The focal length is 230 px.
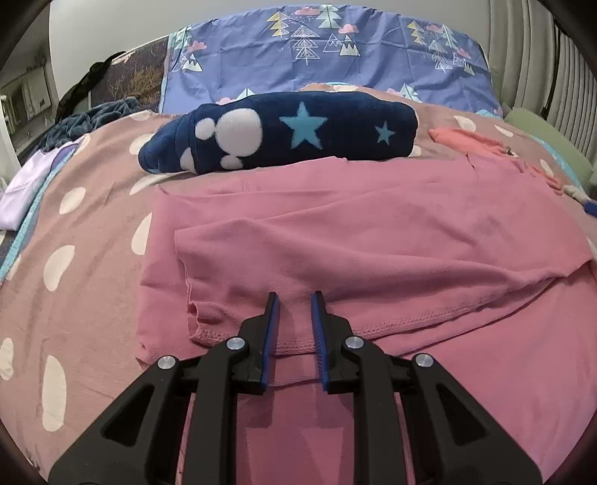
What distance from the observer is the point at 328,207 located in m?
0.144

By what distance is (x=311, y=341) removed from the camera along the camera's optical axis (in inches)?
3.96

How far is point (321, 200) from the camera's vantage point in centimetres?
16.0

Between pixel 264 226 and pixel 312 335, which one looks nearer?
pixel 312 335

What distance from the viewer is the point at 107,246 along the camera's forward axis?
166 millimetres

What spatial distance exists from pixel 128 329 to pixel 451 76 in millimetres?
1222

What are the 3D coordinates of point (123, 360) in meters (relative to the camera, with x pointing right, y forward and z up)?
(-0.104, 0.094, -0.073)

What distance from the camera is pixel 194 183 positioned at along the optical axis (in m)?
0.235

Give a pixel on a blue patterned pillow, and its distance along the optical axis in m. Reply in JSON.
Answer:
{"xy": [328, 52], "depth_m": 0.634}

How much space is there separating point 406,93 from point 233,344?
959 mm

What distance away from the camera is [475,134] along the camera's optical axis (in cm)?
35.9

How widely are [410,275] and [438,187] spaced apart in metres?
0.105

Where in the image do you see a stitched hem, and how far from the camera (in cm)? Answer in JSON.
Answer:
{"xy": [403, 325], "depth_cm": 10.0}

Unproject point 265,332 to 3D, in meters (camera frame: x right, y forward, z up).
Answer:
(-0.012, 0.085, -0.037)

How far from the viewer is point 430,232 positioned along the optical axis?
132mm

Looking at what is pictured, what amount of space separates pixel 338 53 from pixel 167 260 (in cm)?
91.9

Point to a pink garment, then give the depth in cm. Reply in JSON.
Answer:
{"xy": [373, 231], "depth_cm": 13.3}

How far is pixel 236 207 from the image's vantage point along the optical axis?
0.160 m

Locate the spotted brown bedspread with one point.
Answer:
[75, 231]

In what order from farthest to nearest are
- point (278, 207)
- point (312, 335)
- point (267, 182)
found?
point (267, 182) → point (278, 207) → point (312, 335)

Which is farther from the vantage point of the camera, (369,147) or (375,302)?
(369,147)
